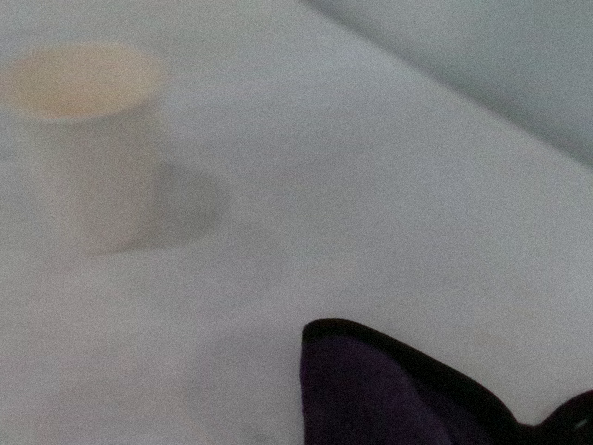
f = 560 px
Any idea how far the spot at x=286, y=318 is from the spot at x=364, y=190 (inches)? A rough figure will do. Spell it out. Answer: Four inches
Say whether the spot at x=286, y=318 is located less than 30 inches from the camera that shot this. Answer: Yep
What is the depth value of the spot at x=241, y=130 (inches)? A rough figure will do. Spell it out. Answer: Fifteen inches
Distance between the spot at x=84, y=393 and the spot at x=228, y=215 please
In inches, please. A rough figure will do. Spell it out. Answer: Five inches
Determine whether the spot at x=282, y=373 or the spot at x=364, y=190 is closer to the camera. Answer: The spot at x=282, y=373
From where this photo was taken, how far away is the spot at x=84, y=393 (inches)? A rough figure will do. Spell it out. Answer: Nine inches
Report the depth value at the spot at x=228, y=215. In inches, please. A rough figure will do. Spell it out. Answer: Thirteen inches
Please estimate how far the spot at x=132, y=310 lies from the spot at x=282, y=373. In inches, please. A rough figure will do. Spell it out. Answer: Three inches
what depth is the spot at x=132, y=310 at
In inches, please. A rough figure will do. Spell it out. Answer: Eleven inches
